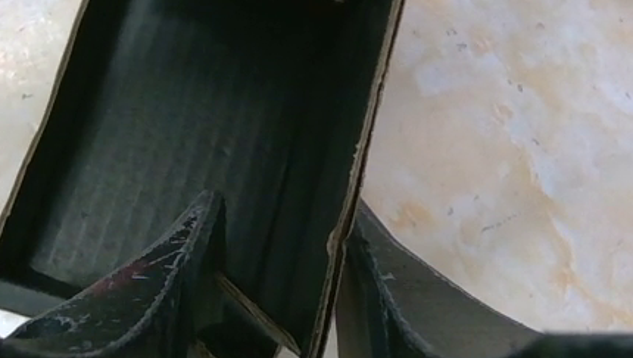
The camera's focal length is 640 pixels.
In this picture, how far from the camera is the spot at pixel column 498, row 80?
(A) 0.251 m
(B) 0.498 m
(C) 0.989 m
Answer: A
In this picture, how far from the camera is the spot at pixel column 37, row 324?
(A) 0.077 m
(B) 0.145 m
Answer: A
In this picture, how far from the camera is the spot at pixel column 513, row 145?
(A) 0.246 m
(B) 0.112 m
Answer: A
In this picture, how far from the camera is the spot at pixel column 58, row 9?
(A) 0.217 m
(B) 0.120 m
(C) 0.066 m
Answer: A
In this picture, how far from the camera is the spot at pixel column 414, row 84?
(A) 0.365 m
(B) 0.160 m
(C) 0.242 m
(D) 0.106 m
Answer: C
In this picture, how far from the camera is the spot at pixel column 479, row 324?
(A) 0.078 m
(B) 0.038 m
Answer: A
